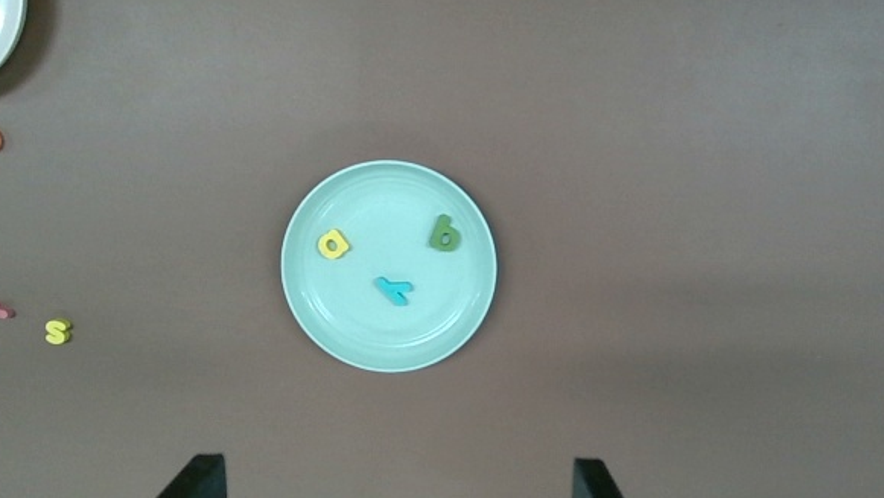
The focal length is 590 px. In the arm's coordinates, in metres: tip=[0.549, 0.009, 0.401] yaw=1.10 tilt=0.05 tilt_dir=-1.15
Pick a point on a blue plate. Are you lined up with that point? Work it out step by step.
Blue plate: pixel (387, 253)
Spot straight below the gripper: (441, 254)
Gap right in the picture ≈ -0.051 m
Gap up in the picture ≈ 0.002 m
Picture right, in the arm's axes = (cos(yaw), sin(yaw)) = (cos(1.10), sin(1.10)) = (0.454, 0.891)
Picture up, in the arm's axes = (-sin(yaw), cos(yaw)) = (-0.891, 0.454)
Move = gap right · picture right + gap up · picture up = -0.051 · (0.454, 0.891) + 0.002 · (-0.891, 0.454) = (-0.025, -0.045) m
New position = tip + move = (0.549, 0.009) + (-0.025, -0.045) = (0.524, -0.036) m
Length of the move = √((-0.025)² + (-0.045)²) = 0.051 m
Lined up (within 0.02 m)? 0.051 ≥ 0.02, so no
